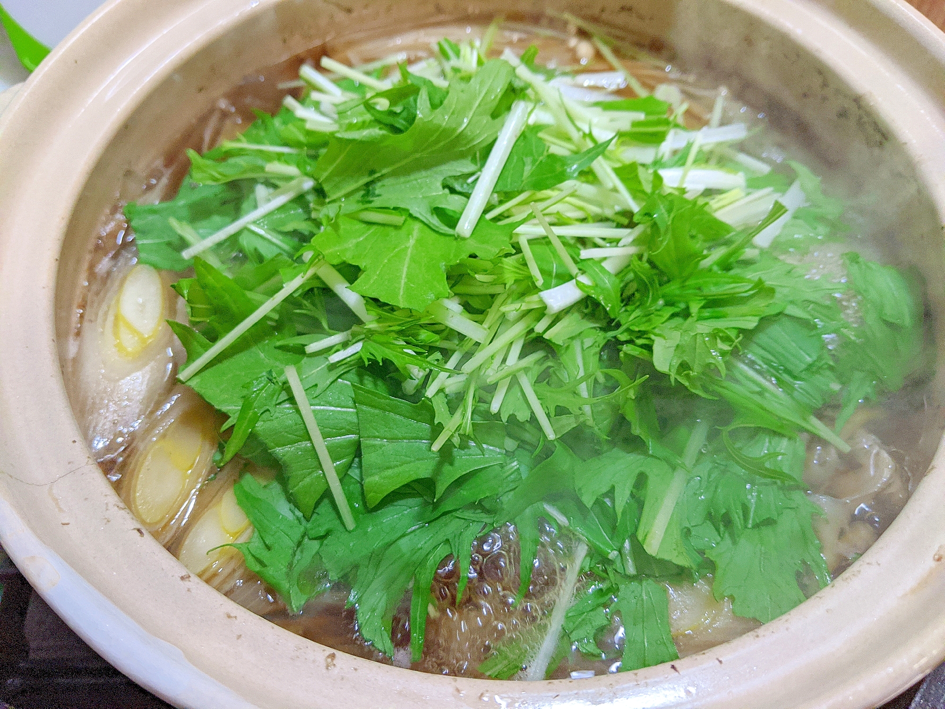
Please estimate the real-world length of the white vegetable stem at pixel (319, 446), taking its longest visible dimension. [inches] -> 1.7 inches
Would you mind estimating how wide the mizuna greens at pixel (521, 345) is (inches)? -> 7.3 inches
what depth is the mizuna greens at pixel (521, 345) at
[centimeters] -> 17.8 centimeters
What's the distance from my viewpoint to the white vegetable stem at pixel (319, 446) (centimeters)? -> 16.7 centimeters
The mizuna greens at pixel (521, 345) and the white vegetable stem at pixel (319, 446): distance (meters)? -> 0.057 meters
